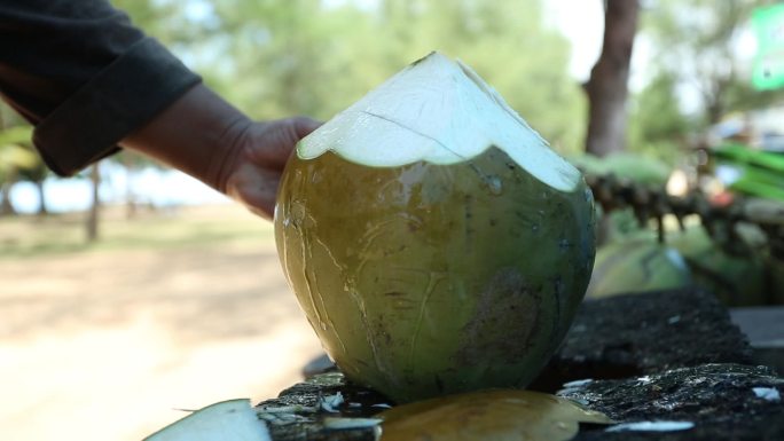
Question: If you measured from the camera, would the spot at 92,88 or the spot at 337,302 be closer?
Answer: the spot at 337,302

Question: Find out if the green coconut @ 433,235 is farther than 0.28 m from the camera
(yes/no)
Answer: yes

Question: Estimate the distance from the camera to the spot at 316,201. In metres, please.
Answer: 0.635 m

Question: What's the z-distance of the spot at 470,267 from the camera (metres)?
Answer: 0.619 m

Question: Estimate the distance that separates the spot at 470,267 and the green coconut @ 433,235. In metres, please.
Answer: 0.027 m

